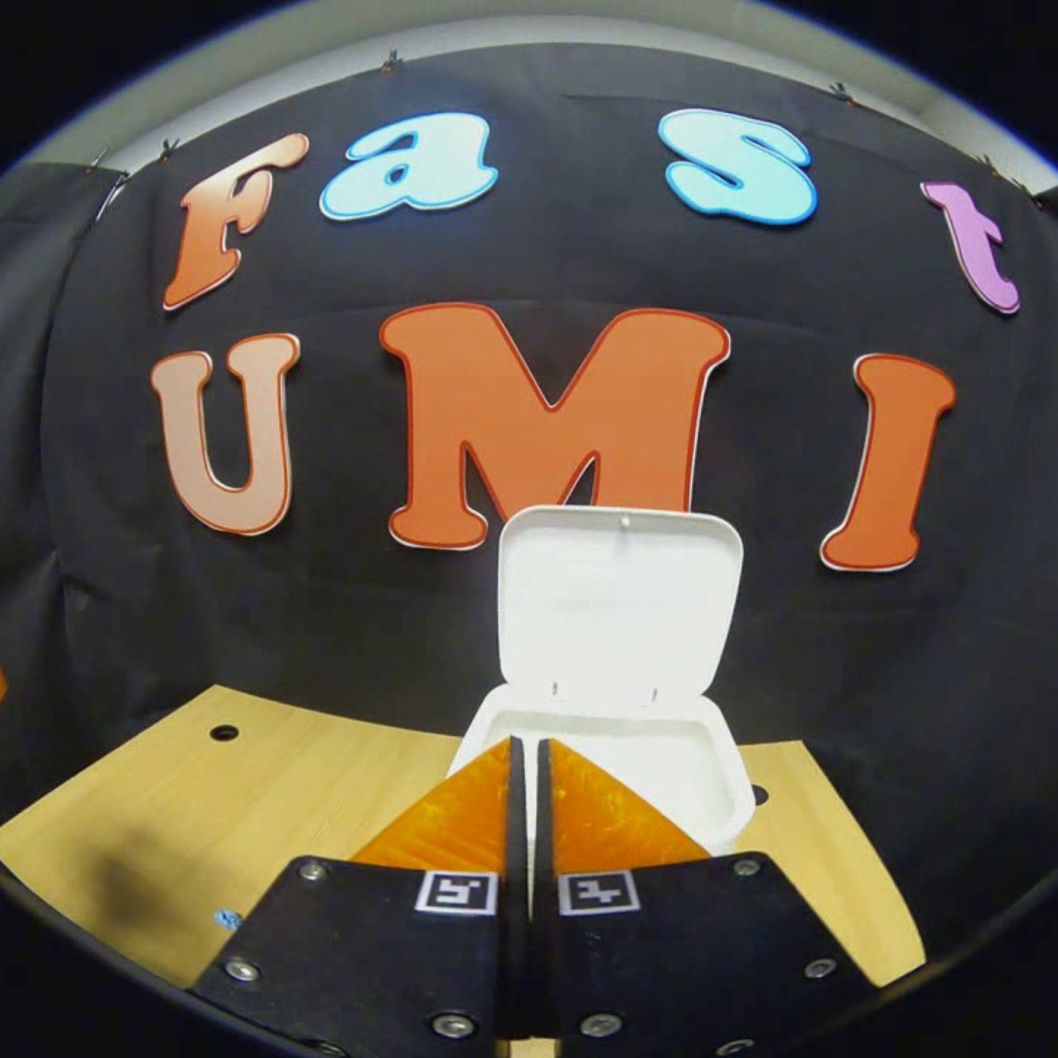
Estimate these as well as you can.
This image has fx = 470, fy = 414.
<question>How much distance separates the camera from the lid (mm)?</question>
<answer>347 millimetres.</answer>
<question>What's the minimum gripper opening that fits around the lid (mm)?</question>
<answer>184 millimetres.</answer>
